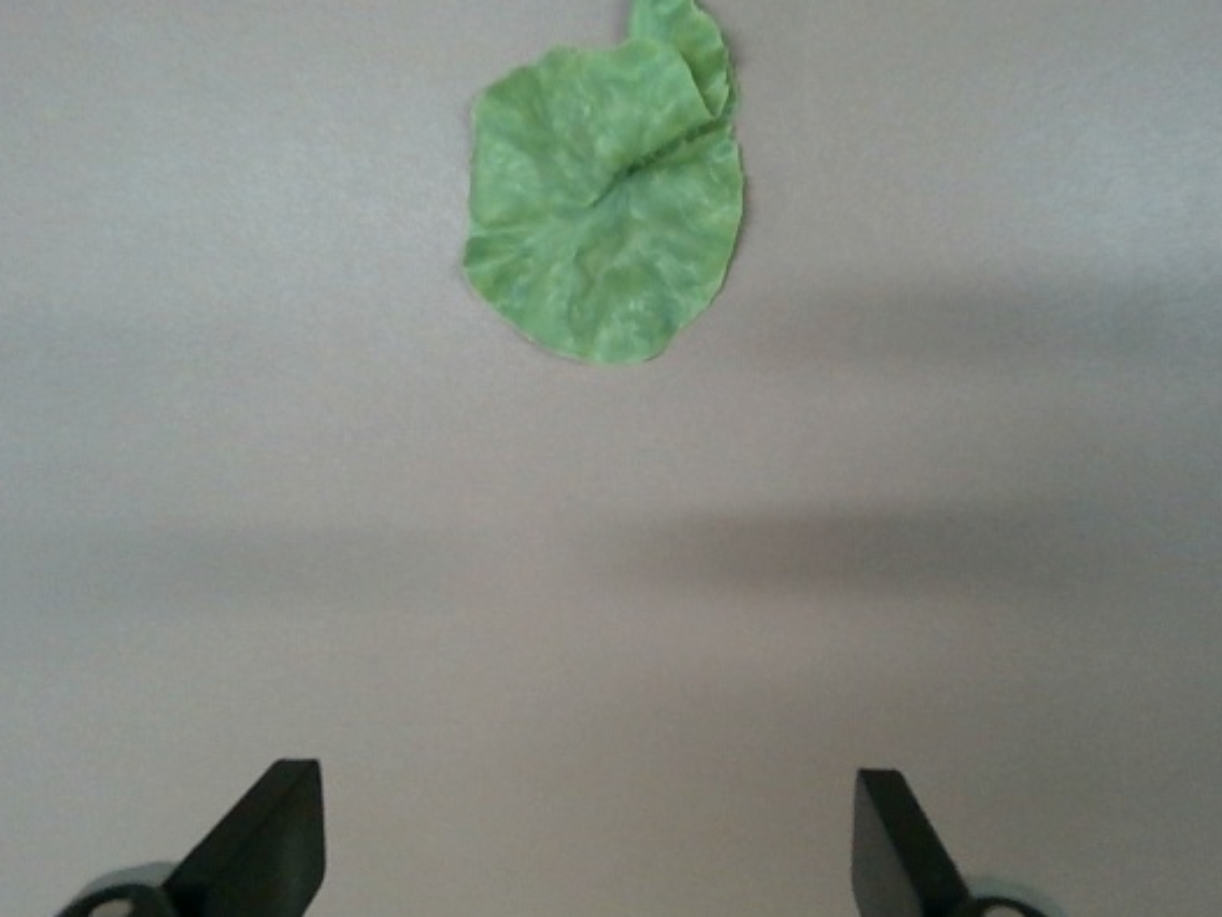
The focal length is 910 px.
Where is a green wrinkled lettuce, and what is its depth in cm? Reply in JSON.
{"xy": [606, 180], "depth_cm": 32.9}
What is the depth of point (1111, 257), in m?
0.336
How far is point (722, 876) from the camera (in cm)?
40.3
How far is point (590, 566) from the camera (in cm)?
37.3
